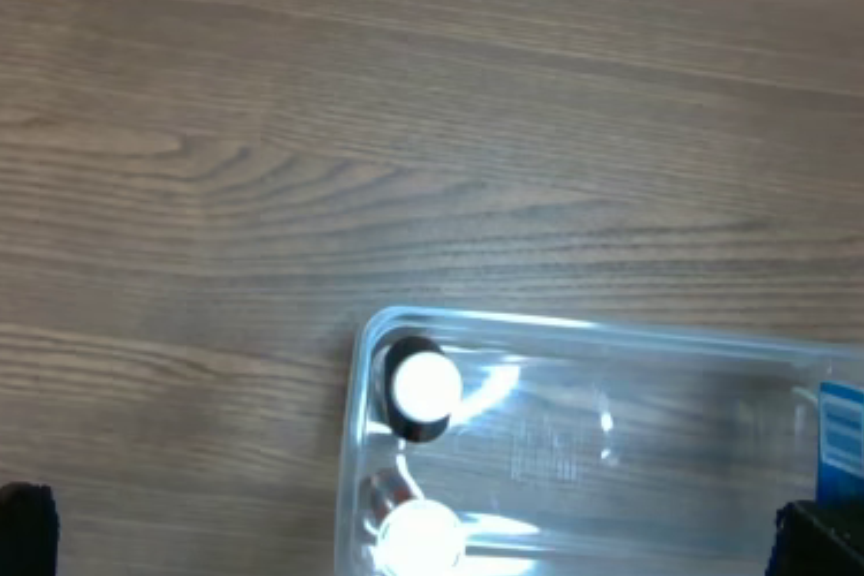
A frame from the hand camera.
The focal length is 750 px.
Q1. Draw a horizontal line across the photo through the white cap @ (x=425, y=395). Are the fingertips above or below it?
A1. Below

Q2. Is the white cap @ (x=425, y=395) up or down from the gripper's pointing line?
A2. Down

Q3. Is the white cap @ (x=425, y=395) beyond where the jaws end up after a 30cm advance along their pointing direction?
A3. No

